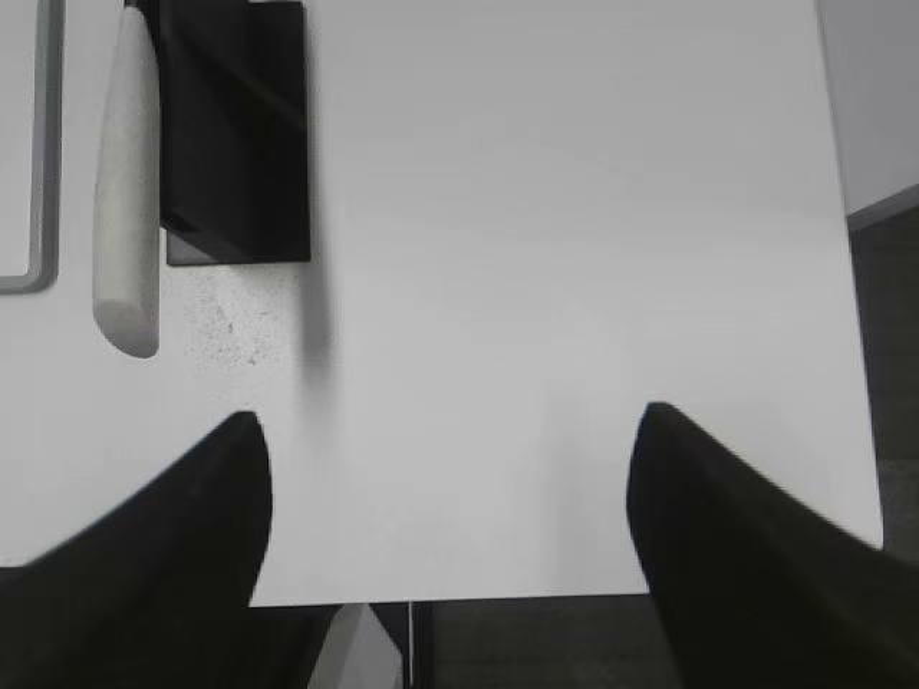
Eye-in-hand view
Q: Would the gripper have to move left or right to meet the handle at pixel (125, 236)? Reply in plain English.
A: Looks like left.
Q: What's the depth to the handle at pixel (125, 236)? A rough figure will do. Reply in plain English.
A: Approximately 25 cm.
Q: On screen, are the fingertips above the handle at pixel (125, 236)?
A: No.
